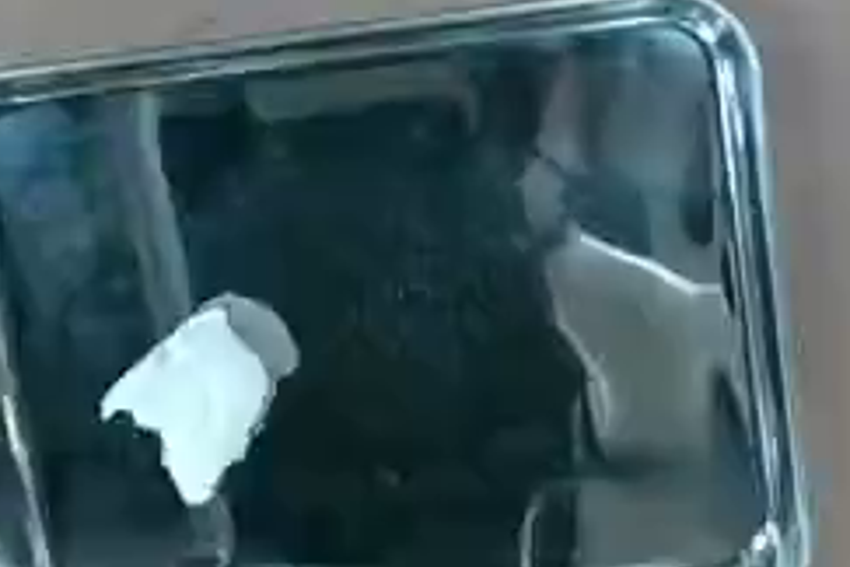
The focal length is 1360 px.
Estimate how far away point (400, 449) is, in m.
0.428
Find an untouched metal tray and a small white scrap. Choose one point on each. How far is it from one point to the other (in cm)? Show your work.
Untouched metal tray: pixel (494, 215), depth ≈ 41.5 cm
Small white scrap: pixel (201, 390), depth ≈ 42.8 cm
Gap in the image plane ≈ 11.0 cm
Depth gap = 42.8 - 41.5 = 1.3 cm
Distance = √(gap in the image plane² + depth gap²) = √(11.0² + 1.3²) = 11.1 cm
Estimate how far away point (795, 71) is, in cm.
41.0
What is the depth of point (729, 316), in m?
0.417
